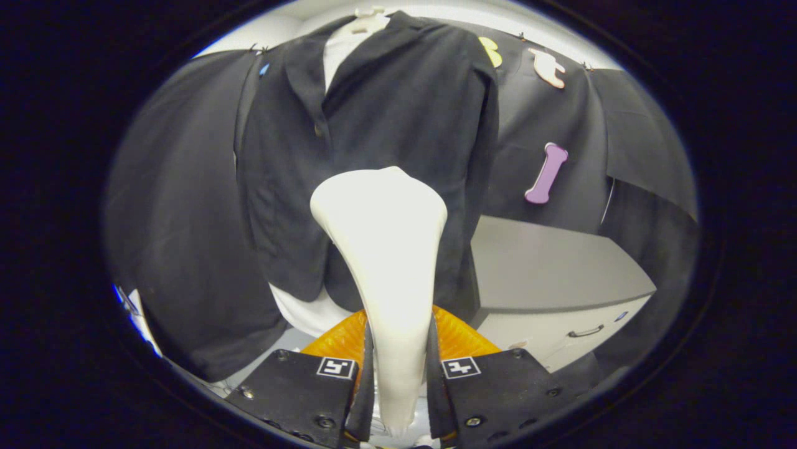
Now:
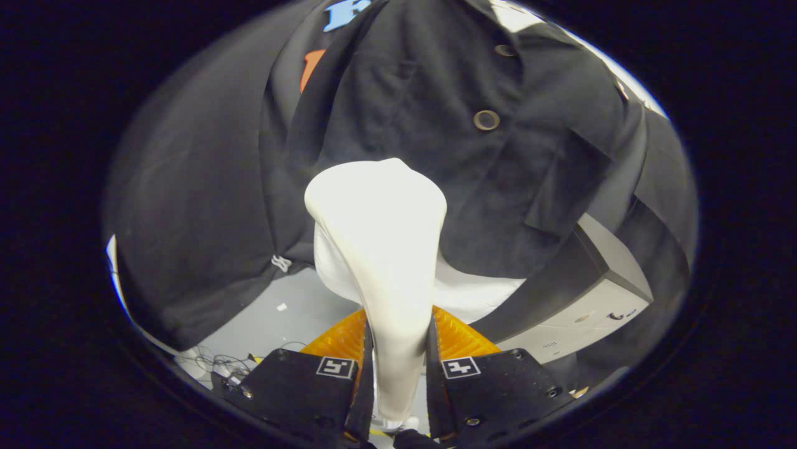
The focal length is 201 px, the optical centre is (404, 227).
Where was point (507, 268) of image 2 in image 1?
hidden
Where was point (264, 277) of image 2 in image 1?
[277, 328]
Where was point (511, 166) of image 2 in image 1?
hidden
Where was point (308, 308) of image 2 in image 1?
hidden
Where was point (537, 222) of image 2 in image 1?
hidden
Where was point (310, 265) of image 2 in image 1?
hidden
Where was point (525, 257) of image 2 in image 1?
hidden
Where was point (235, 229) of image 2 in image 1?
[241, 289]
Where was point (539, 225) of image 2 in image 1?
hidden
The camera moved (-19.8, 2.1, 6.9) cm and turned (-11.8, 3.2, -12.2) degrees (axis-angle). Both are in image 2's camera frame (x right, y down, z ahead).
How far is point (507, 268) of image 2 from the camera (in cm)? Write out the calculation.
In image 1: hidden, so can't triangulate
Estimated depth ≈ 24.3 cm
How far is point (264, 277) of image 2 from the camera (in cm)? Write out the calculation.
In image 1: (277, 328)
Lens distortion: too large to triangulate
Estimated depth ≈ 103.9 cm
